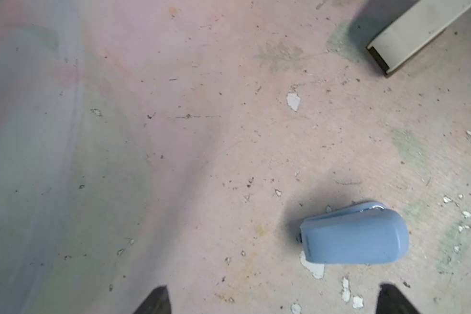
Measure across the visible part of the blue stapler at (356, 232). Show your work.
Physical size: about 6.0 cm
Edge pixels: (300, 235), (408, 231)
Apparent size = sqrt((408 - 300)^2 + (235 - 231)^2) = 108 px
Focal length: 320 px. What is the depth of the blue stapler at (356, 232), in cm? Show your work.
Distance = focal length * physical size / apparent size = 320 * 6.0 / 108 = 17.8 cm
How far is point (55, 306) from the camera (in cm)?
20.5
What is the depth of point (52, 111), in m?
0.220
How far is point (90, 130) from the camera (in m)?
0.220
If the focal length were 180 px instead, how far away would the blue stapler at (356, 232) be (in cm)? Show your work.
Distance = focal length * physical size / apparent size = 180 * 6.0 / 108 = 10.0 cm
